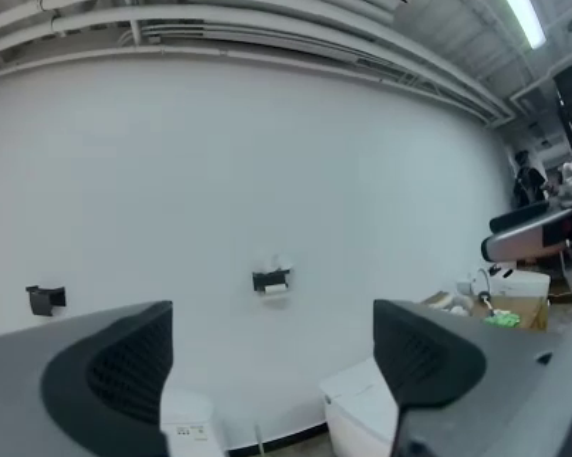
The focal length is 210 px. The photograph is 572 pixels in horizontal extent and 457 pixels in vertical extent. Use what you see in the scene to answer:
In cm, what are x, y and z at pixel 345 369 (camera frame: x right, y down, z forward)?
(34.5, 82.4, 112.8)

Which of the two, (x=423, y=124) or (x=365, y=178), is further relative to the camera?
(x=423, y=124)

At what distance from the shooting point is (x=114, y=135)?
0.849m

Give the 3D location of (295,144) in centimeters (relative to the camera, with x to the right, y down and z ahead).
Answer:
(6.2, -50.0, 119.7)

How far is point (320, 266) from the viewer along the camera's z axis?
1151 millimetres

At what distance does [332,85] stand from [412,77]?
3.038ft

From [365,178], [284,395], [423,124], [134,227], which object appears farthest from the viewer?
[423,124]

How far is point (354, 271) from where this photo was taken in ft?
3.999

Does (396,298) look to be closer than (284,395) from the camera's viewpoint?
No

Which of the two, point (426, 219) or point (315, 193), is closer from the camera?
point (315, 193)

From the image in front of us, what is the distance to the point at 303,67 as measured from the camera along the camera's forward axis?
1.312 metres

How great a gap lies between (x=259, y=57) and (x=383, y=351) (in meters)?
1.543

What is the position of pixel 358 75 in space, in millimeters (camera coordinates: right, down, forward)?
(580, -1166, 1361)

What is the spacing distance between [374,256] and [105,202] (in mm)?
1499

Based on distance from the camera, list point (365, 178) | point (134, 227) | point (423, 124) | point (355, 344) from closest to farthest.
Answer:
1. point (134, 227)
2. point (355, 344)
3. point (365, 178)
4. point (423, 124)

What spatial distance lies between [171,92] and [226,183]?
0.653 m

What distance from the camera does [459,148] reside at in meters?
1.906

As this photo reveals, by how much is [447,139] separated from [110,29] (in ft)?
10.488

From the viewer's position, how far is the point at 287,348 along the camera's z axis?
1037 mm

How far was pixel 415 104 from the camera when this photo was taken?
1.730 meters

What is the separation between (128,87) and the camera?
88.4 cm

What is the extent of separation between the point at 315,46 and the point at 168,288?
1763 millimetres

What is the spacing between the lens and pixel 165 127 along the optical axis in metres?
0.948
